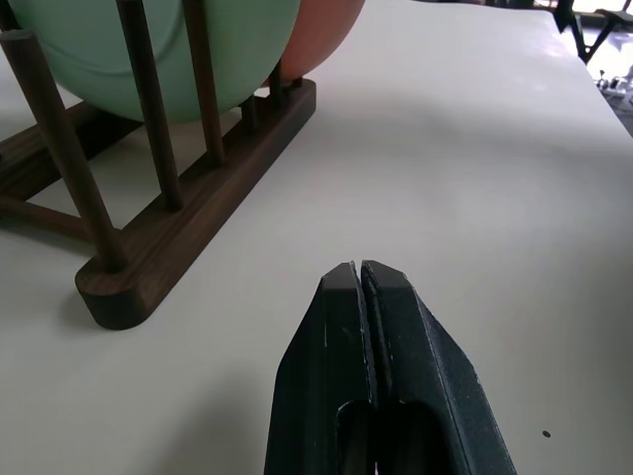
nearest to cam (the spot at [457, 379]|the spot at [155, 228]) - The spot at [457, 379]
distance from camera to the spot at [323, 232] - 19 centimetres
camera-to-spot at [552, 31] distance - 48 centimetres
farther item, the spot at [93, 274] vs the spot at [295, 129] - The spot at [295, 129]
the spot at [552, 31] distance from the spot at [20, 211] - 56 centimetres
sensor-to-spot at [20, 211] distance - 18 centimetres
